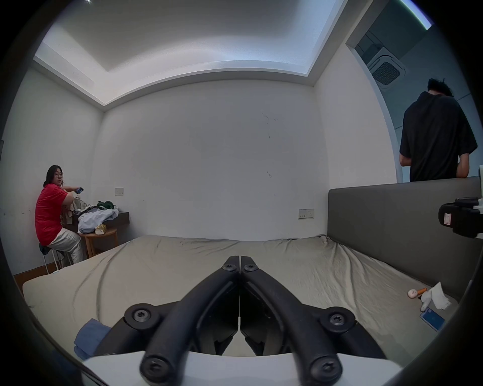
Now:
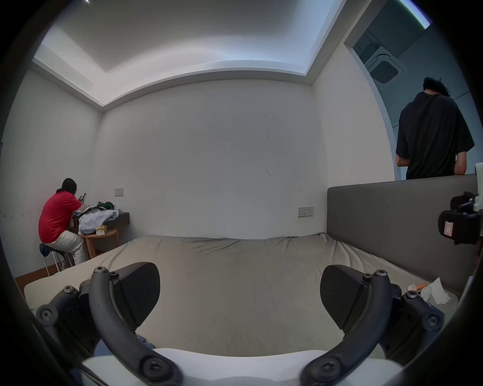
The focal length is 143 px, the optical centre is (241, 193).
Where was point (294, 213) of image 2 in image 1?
[294, 215]
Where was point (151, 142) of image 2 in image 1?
[152, 142]
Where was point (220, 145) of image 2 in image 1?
[221, 146]
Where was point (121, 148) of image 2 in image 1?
[122, 148]
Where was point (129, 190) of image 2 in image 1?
[129, 190]
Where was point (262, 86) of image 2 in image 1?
[263, 87]
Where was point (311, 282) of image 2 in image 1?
[310, 285]
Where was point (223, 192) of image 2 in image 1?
[223, 193]
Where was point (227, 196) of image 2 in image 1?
[227, 197]
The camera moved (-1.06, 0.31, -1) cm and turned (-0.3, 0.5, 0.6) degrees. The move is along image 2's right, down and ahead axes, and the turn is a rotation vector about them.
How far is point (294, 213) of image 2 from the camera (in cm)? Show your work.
Same point in image 1: (294, 215)
Lens distortion: small
With the camera's turn undone = (294, 215) rotated by (0.3, -0.5, -0.6) degrees = (293, 214)
Parallax in x = 293 − 294 = -1 px, too small to triangulate
Estimated depth ≈ 138.0 cm
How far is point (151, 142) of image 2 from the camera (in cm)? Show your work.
Same point in image 1: (152, 142)
Lens distortion: too large to triangulate
Estimated depth ≈ 138.4 cm
